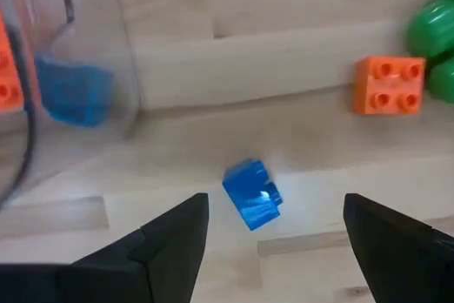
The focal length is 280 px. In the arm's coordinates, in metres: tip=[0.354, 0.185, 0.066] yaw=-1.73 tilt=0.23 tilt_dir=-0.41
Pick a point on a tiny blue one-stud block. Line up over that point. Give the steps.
Tiny blue one-stud block: at (250, 187)
Spot straight below the gripper: (266, 179)
Gap right in the image ≈ -0.008 m
Gap up in the image ≈ -0.004 m
Image right, in the arm's axes = (cos(yaw), sin(yaw)) = (cos(-1.73), sin(-1.73)) = (-0.159, -0.987)
Image up, in the arm's axes = (-sin(yaw), cos(yaw)) = (0.987, -0.159)
Move = gap right × image right + gap up × image up = -0.008 × (-0.159, -0.987) + (-0.004) × (0.987, -0.159) = (-0.003, 0.009) m
Target = tip + move = (0.354, 0.185) + (-0.003, 0.009) = (0.351, 0.194) m
Distance to move = √((-0.003)² + 0.009²) = 0.009 m
Lined up already (within 0.02 m)? 0.009 < 0.02, so yes
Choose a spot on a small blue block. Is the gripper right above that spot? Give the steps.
Small blue block: at (74, 84)
Spot straight below the gripper: (266, 179)
Gap right in the image ≈ -0.099 m
Gap up in the image ≈ 0.051 m
Image right, in the arm's axes = (cos(yaw), sin(yaw)) = (cos(-1.73), sin(-1.73)) = (-0.159, -0.987)
Image up, in the arm's axes = (-sin(yaw), cos(yaw)) = (0.987, -0.159)
Move = gap right × image right + gap up × image up = -0.099 × (-0.159, -0.987) + 0.051 × (0.987, -0.159) = (0.066, 0.090) m
Target = tip + move = (0.354, 0.185) + (0.066, 0.090) = (0.420, 0.275) m
Distance to move = √(0.066² + 0.090²) = 0.112 m
Lined up (within 0.02 m)? 0.112 ≥ 0.02, so no
